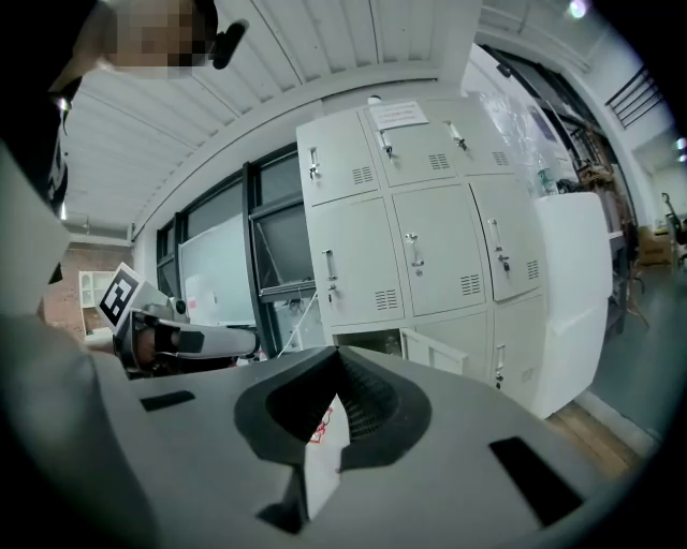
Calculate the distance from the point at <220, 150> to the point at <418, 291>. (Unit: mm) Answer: around 2248 millimeters
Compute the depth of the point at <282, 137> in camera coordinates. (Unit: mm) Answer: around 1355 millimeters
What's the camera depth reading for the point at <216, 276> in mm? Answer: around 1732 millimeters
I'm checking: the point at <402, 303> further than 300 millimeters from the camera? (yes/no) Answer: yes
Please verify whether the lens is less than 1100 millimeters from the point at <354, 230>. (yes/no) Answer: yes
